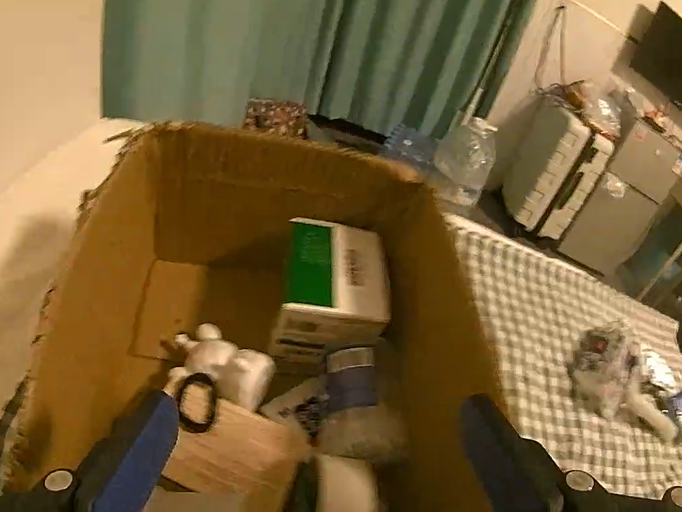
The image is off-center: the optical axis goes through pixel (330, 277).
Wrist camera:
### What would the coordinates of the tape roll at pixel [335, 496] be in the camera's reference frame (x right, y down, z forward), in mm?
9, 110, 197

